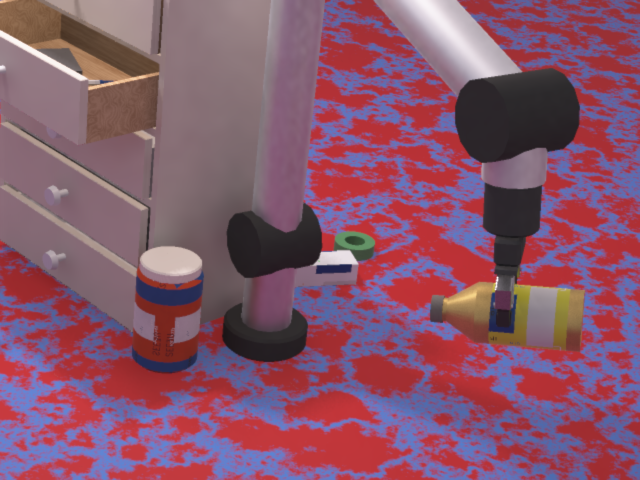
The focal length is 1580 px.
(1) Depth-wise, the jar at x=167, y=309 or the bottle at x=529, y=319: which comes first?
Solution: The bottle
(2) How far is it from the jar at x=167, y=309 over to the point at x=8, y=241? Round it.
Solution: 0.4 meters
(3) Estimate how far from the lens the point at x=256, y=35 is. Round it.
Solution: 2.1 meters
(4) Can you tell how far the point at x=128, y=101 is from the camera? Round it.
Solution: 2.0 meters
(5) Depth to the point at x=8, y=241, please. Round it.
Solution: 2.3 meters
(6) Which is the more distant of the point at x=438, y=238 and the point at x=19, y=75?
Solution: The point at x=438, y=238
(7) What is the distance between the camera and the point at x=178, y=318? Round it.
Solution: 2.0 meters
(8) Give me the range from the camera to the point at x=409, y=312. Round it.
Solution: 2.3 meters
